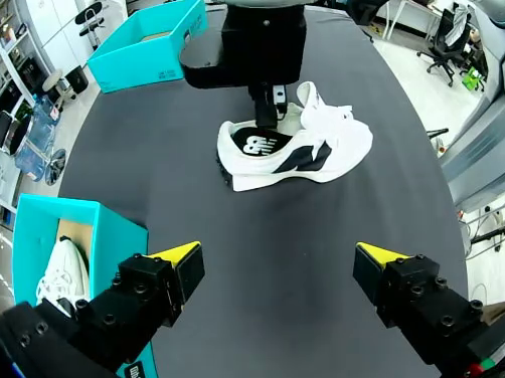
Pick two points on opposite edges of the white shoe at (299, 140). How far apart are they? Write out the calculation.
True size ~ 25.3 cm
Endpoints: (225, 178), (351, 114)
Size in pixels = sqrt((351 - 225)**2 + (178 - 114)**2) = 141 px
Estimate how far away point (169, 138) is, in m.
0.407
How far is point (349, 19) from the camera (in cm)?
81.7
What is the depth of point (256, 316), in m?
0.266
